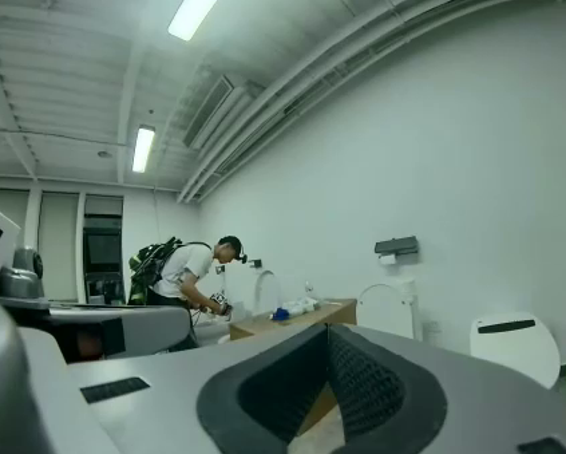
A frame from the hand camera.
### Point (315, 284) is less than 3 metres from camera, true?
yes

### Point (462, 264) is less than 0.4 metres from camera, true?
no

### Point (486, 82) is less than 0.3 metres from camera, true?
no

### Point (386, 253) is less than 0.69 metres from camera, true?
no

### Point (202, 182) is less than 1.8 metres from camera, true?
no

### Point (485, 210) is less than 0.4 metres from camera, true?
no

